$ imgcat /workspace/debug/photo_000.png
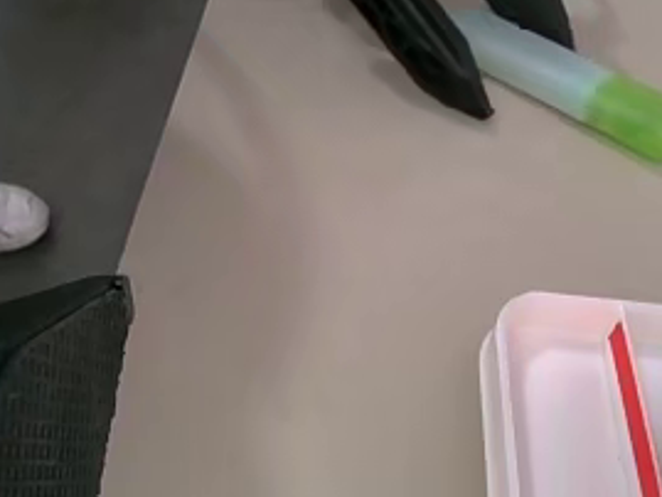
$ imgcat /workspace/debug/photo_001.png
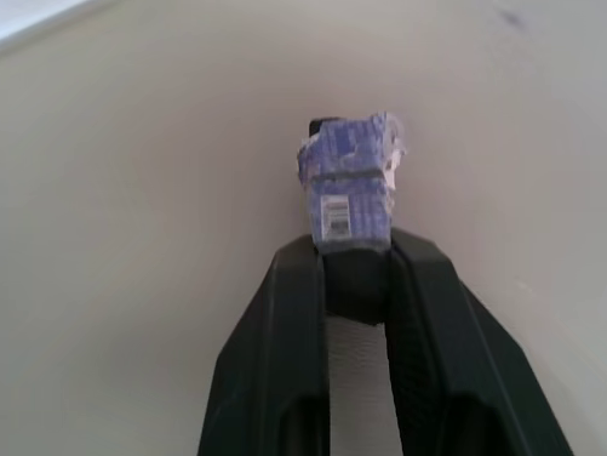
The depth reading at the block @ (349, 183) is 9.1 cm.
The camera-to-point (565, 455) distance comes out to 5.5 cm.
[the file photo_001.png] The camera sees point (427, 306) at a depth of 6.8 cm.
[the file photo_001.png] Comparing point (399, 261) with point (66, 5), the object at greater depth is point (66, 5).
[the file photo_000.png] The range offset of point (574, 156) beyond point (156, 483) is 10.4 cm.
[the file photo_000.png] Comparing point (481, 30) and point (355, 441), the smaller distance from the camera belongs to point (355, 441).
